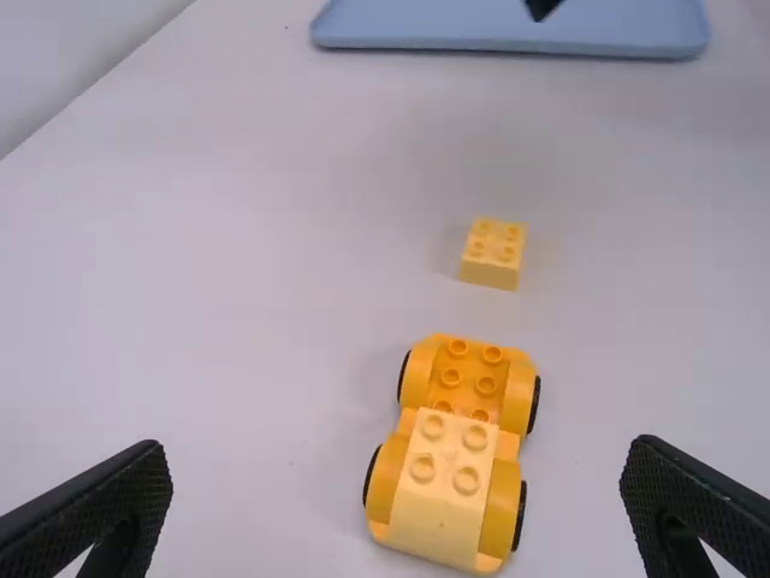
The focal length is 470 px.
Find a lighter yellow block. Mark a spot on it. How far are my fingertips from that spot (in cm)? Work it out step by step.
Where the fingertips would meet: pixel (397, 464), depth ≈ 9.5 cm
Lighter yellow block: pixel (490, 264), depth ≈ 25.8 cm
Forward = object depth − fingertip depth = 25.8 − 9.5 = 16.3 cm
Right of the fingertips ≈ 5.2 cm
Down from the fingertips ≈ -5.1 cm
Straight-line distance = √(forward² + right² + down²) = √(16.3² + 5.2² + (-5.1)²) = 17.9 cm
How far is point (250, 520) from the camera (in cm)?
20.1
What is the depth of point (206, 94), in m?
0.443
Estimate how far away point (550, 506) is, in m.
0.195
